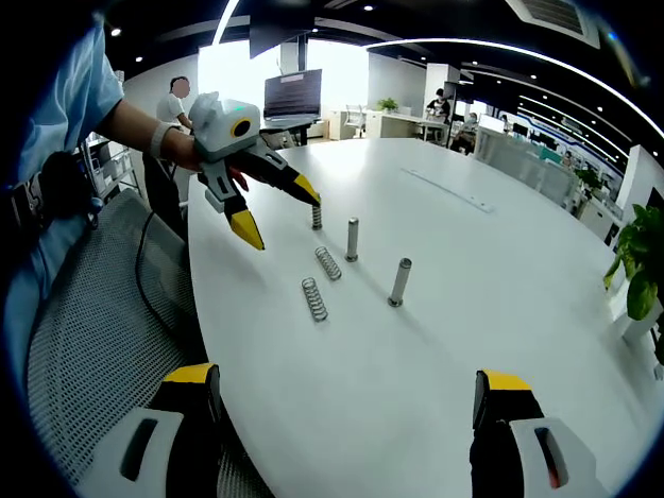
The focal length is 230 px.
Find the depth of the spot at (419, 171). [centimetres]
Answer: 61.5 cm.
Please report the distance between the lens and the spot at (234, 267). [centimetres]
Answer: 28.3 cm.
Guess how far the spot at (395, 244) is from the lens. [centimetres]
Answer: 32.0 cm.
If I'm looking through this camera, how far away is the spot at (283, 110), in centimetres?
Answer: 95.5 cm.
Which has more distance from the camera: the spot at (371, 109) or the spot at (289, 379)?
Answer: The spot at (371, 109).
What distance is the spot at (465, 137) from the camera at, in centimetres?
Answer: 312.8 cm.
How far does the spot at (371, 109) sit from the spot at (395, 244), in centimetres?
Answer: 492.9 cm.
